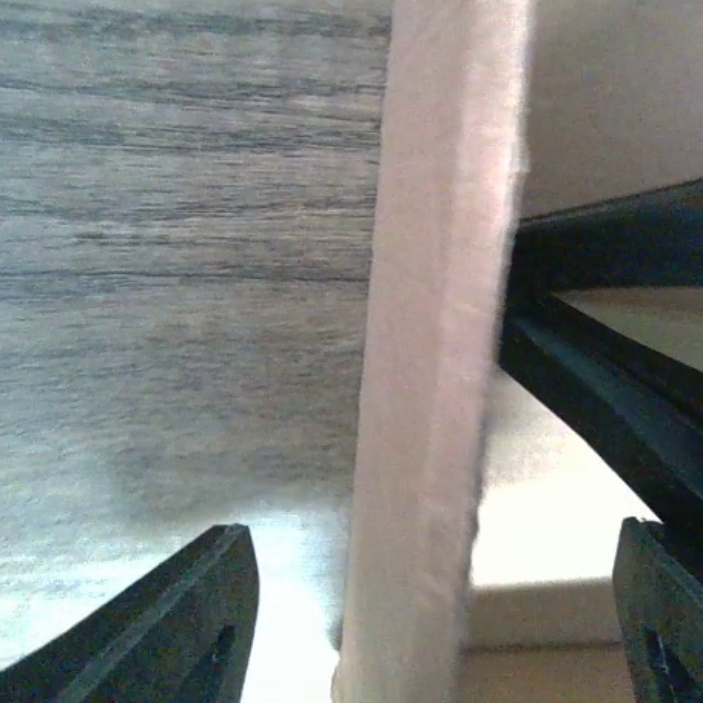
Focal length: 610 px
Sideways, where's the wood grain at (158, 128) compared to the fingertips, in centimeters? Left: 4.8 cm.
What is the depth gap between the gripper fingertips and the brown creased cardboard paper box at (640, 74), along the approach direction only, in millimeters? 56 mm.
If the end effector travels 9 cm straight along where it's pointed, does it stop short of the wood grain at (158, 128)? No.
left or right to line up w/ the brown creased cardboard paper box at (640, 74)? Right.
